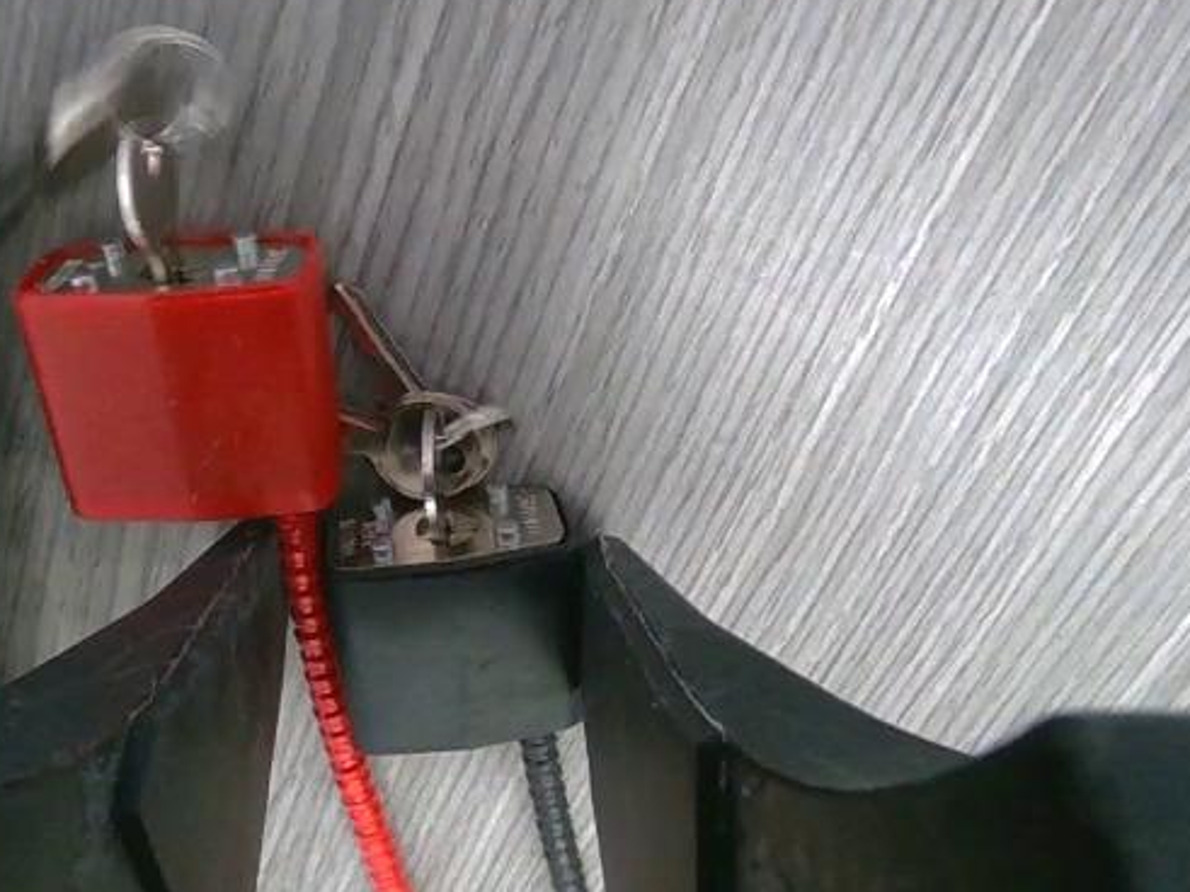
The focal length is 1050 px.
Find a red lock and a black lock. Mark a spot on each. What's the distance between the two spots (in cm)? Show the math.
Red lock: at (182, 369), depth ~ 12.0 cm
Black lock: at (454, 587), depth ~ 13.8 cm
Gap across the image ~ 4.1 cm
Depth gap = 13.8 - 12.0 = 1.8 cm
Total distance = sqrt(gap across the image**2 + depth gap**2) = sqrt(4.1**2 + 1.8**2) = 4.5 cm
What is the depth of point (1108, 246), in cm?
13.4
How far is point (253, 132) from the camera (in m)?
0.127
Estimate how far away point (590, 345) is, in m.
0.140
